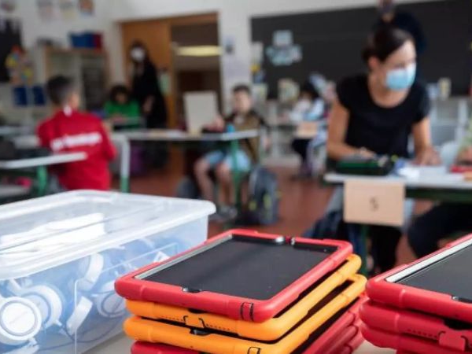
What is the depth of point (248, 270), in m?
0.573
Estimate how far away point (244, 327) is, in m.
0.571
